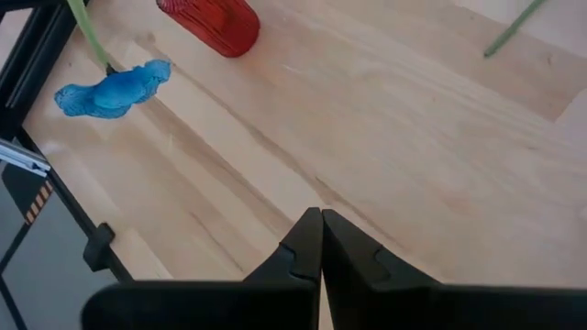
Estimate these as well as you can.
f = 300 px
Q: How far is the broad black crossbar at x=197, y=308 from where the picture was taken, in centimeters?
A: 3.5
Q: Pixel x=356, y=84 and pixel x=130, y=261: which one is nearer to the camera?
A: pixel x=356, y=84
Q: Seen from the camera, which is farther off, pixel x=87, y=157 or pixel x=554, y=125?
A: pixel x=87, y=157
